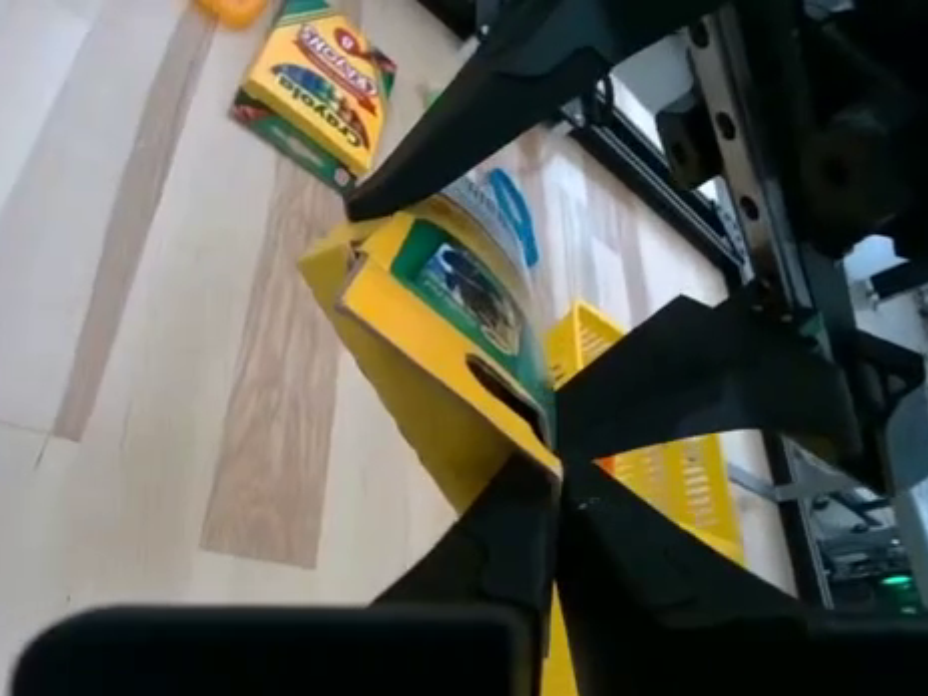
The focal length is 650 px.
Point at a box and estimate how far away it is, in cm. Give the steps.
Location: (311, 101)
Endpoints: (263, 48), (379, 131)
Size in pixels = √((379 − 263)² + (131 − 48)²) = 143 px
Real size ≈ 6.9 cm
Distance = focal length × real size / size in pixels = 650 × 6.9 / 143 = 31.4 cm
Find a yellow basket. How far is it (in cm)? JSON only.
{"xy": [672, 472], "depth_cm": 43.1}
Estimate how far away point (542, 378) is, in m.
0.12
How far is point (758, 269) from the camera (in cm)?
16.1
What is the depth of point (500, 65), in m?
0.11
